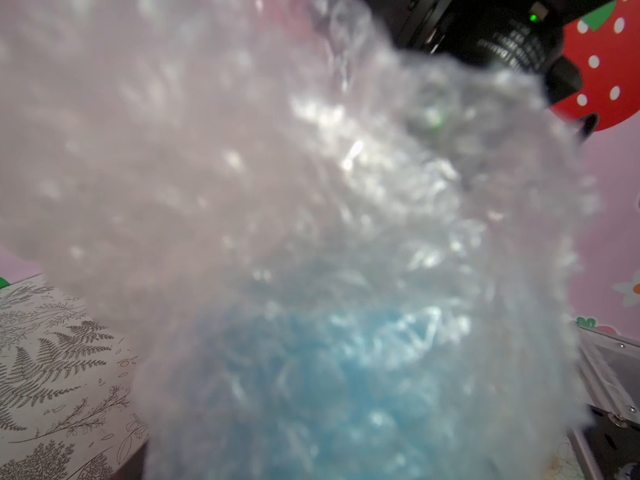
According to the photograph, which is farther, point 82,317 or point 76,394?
point 82,317

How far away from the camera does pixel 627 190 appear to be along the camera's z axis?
1.343 feet

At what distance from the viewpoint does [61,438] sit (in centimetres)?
22.0

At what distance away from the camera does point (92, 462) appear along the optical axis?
0.209 metres

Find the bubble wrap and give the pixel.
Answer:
(270,186)

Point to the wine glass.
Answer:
[337,374]

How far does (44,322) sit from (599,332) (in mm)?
808

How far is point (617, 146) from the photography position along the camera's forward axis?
39.5 cm

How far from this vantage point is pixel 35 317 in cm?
31.9

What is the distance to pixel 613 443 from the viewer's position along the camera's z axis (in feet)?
0.898

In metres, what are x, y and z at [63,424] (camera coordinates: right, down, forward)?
(-0.226, 0.152, 0.228)

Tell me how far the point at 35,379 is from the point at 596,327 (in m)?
0.785

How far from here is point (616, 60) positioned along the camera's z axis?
0.352 metres

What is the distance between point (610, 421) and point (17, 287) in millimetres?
749

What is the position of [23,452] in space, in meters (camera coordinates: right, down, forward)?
(-0.240, 0.161, 0.208)

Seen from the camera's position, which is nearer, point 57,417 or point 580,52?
point 57,417

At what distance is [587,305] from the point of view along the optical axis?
468 millimetres

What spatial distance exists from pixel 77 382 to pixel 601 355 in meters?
0.664
